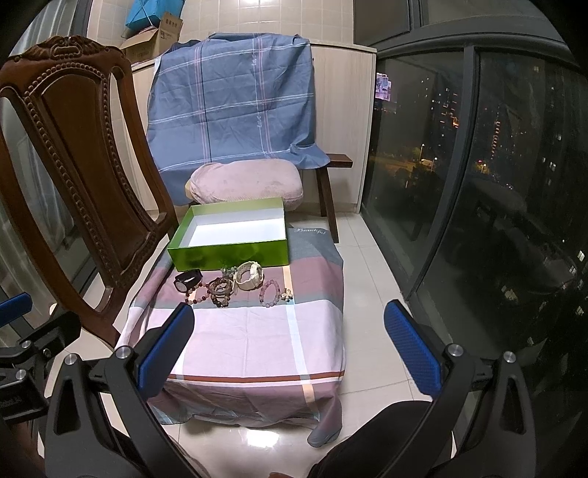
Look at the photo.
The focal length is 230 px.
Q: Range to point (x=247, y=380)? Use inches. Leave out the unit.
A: 11.7
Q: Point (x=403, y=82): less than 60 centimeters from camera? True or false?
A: False.
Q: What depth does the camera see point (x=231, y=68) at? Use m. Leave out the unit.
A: 0.918
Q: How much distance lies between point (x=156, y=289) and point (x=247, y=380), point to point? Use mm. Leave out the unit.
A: 285
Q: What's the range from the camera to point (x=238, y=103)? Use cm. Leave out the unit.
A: 103.4
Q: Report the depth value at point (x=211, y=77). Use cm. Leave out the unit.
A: 92.8
